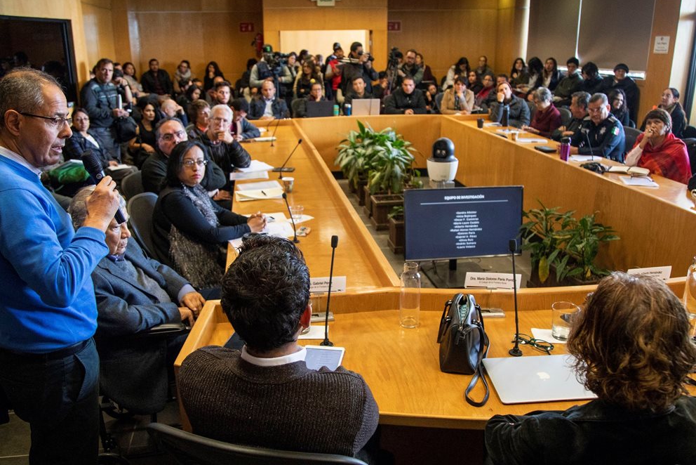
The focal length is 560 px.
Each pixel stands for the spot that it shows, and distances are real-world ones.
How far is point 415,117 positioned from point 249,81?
3.12 metres

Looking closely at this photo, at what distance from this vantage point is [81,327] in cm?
149

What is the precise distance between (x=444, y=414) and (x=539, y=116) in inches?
205

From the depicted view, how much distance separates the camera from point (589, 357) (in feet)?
3.78

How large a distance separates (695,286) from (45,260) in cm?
198

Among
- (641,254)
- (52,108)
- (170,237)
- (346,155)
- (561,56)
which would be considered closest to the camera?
(52,108)

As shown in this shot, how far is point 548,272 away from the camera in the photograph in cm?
353

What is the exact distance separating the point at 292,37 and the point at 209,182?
8.03m

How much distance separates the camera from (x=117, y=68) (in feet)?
25.8

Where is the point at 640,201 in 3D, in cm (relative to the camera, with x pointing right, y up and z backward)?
(174, 19, -339)

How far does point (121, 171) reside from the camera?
4343 millimetres

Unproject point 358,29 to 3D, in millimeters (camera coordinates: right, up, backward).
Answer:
(209, 3973, -10902)

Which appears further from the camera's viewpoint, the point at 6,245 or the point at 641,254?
the point at 641,254

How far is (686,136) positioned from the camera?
6.42m

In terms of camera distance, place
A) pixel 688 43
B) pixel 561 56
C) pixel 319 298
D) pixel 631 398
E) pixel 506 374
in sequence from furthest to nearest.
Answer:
1. pixel 561 56
2. pixel 688 43
3. pixel 319 298
4. pixel 506 374
5. pixel 631 398

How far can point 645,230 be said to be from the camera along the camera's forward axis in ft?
11.0

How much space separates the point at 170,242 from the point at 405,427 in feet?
4.79

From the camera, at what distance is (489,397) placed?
151 centimetres

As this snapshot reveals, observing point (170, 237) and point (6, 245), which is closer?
point (6, 245)

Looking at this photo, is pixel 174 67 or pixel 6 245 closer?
pixel 6 245

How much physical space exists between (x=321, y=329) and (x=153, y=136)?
4425 millimetres

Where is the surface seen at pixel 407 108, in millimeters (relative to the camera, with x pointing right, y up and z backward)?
(785, 1648, -7459)

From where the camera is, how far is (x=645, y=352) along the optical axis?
1088mm
